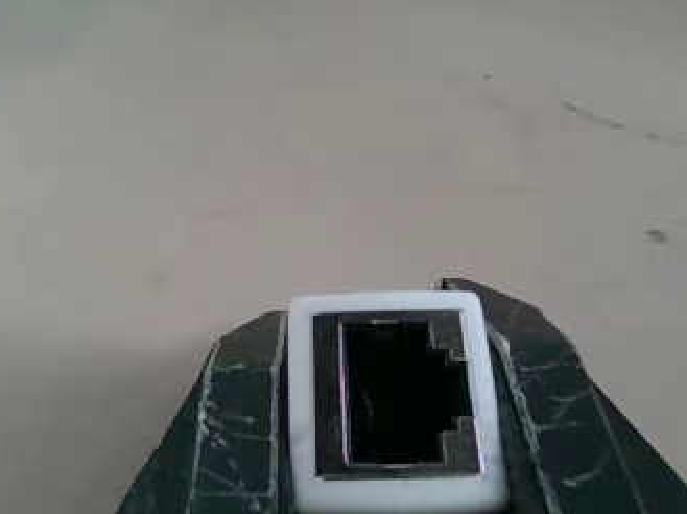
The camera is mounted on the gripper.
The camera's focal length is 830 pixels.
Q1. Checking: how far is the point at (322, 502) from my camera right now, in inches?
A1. The camera sees the point at (322, 502) at a depth of 2.6 in.

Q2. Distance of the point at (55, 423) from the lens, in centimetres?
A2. The z-distance from the camera to the point at (55, 423) is 10.0 cm.

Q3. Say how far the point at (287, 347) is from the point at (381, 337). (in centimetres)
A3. The straight-line distance between the point at (287, 347) and the point at (381, 337) is 0.9 cm.

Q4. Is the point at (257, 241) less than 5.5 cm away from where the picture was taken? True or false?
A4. False

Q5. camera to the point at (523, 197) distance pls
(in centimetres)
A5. In camera coordinates, the point at (523, 197) has a depth of 12.4 cm.

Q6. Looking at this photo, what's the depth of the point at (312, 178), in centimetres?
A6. In camera coordinates, the point at (312, 178) has a depth of 12.4 cm.

